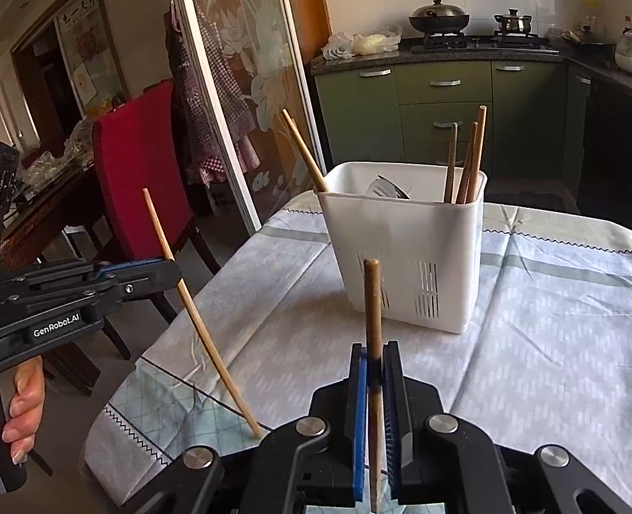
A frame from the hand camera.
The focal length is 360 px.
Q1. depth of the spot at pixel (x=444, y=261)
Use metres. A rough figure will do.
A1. about 0.28 m

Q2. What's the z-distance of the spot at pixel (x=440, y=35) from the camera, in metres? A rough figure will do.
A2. about 1.57 m

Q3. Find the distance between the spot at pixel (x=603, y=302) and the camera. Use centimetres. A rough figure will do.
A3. about 30 cm

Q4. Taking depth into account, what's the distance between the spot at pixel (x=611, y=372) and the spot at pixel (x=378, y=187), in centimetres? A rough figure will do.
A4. about 29 cm

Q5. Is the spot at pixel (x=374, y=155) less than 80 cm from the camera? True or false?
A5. false

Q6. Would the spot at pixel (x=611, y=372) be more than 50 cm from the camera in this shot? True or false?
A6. false

